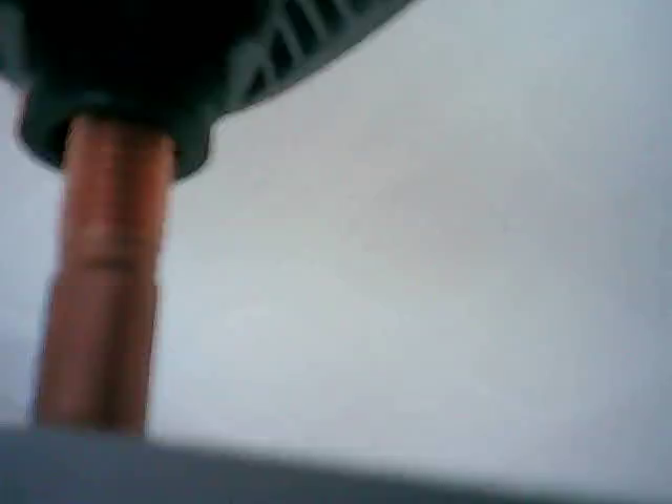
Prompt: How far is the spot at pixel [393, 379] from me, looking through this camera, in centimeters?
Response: 24cm

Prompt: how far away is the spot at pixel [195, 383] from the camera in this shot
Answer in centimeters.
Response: 24cm

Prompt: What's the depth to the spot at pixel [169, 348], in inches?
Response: 10in

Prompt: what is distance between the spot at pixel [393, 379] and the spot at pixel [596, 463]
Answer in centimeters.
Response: 9cm

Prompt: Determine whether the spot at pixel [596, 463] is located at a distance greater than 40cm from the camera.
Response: no

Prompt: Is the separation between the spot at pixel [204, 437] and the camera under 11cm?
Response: no

